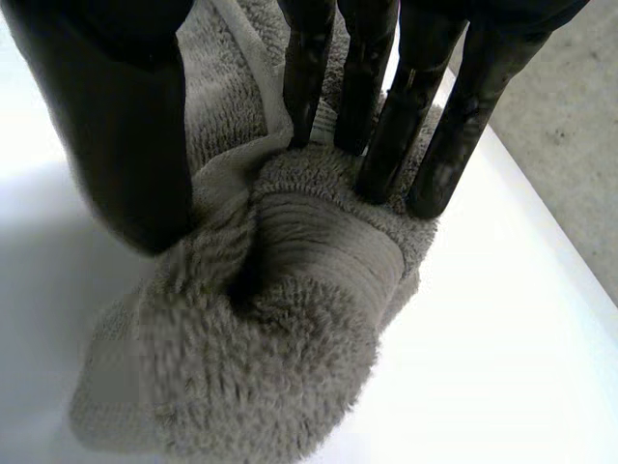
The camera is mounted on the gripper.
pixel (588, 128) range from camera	57.9 cm.
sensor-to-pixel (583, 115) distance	58.0 cm.
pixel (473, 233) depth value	45.8 cm.
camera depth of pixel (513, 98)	63.5 cm.
